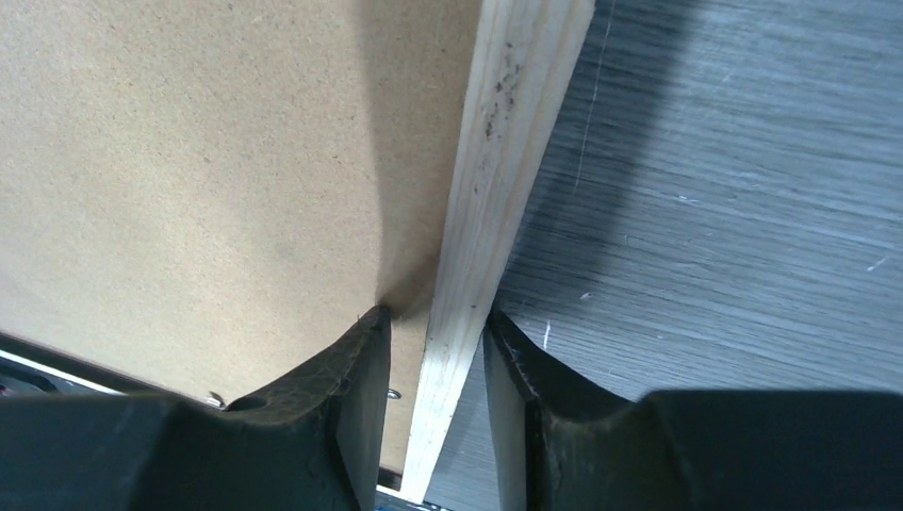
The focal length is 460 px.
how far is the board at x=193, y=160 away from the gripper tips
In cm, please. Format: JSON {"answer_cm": 8}
